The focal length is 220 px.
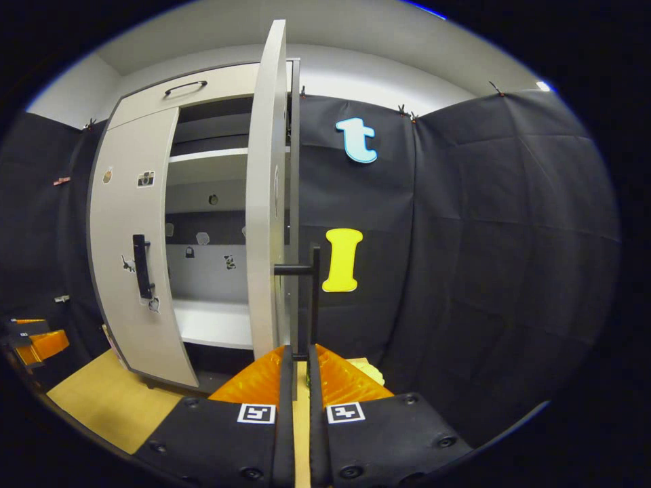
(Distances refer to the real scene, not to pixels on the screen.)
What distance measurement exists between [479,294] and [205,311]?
0.921m

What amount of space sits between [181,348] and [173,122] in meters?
0.558

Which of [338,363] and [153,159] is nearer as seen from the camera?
[338,363]

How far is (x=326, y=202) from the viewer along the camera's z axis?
80.8 centimetres

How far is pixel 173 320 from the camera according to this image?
34.0 centimetres

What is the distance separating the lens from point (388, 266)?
2.917ft

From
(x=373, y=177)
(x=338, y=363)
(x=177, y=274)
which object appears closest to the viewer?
(x=338, y=363)

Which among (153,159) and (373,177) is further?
(373,177)

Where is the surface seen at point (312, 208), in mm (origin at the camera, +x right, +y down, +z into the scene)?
(-47, -151, 800)

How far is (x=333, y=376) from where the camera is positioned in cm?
9.6

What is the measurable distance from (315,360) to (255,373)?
0.037 metres

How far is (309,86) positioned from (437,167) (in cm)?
73.4

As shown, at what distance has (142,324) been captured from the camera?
329 mm

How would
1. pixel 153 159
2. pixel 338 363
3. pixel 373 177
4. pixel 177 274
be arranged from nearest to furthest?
1. pixel 338 363
2. pixel 153 159
3. pixel 177 274
4. pixel 373 177

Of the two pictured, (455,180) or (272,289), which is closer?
(272,289)

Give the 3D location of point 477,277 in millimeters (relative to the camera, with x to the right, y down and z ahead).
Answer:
(566, 132, 653)

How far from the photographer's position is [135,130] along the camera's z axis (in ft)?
0.894

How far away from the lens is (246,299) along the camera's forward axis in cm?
65.8

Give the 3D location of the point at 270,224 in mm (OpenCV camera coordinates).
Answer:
(-34, -14, 132)

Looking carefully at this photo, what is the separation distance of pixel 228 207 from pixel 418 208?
785mm

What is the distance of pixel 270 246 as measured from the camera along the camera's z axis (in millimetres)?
131

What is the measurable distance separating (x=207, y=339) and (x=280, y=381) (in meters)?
0.396

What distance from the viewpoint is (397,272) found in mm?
900
